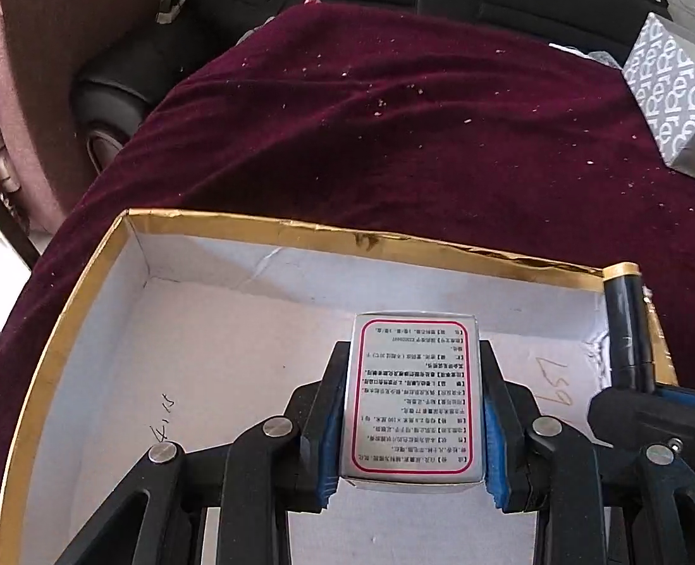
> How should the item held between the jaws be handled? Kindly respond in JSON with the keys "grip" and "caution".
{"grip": "Hold it by two opposite sides with light, even pressure.", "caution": "Avoid squeezing hard, as thin cardboard may crumple."}
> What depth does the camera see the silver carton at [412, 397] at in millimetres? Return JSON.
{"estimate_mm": 90}
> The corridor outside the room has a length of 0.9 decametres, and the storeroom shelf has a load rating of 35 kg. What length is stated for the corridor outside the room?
The stated length of the corridor is 0.9 decametres.
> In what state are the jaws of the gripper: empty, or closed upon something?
Closed upon something
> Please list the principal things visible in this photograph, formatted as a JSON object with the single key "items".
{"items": ["black gripper with blue pads", "small printed carton with a red outline", "shallow white box with a gold rim", "dark red cloth", "grey and white patterned box", "black padded seating"]}
